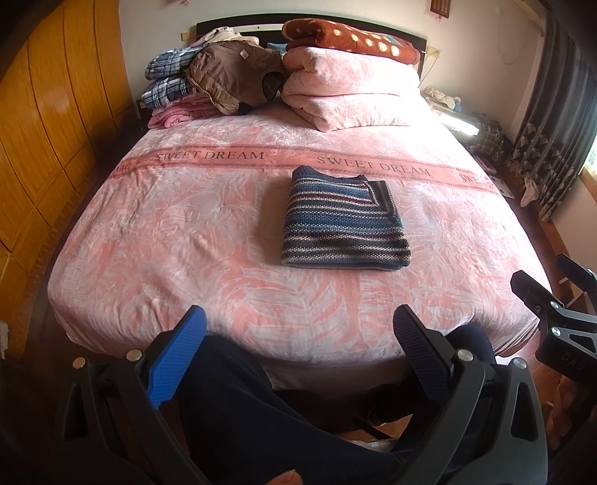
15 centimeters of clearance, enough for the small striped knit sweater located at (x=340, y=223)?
nope
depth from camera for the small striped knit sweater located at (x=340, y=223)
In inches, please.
That's 18.6 inches.
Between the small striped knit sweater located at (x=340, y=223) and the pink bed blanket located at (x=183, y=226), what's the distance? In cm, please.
About 37.4 centimeters apart.
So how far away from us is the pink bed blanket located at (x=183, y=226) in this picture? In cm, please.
Its depth is about 51.4 centimeters.
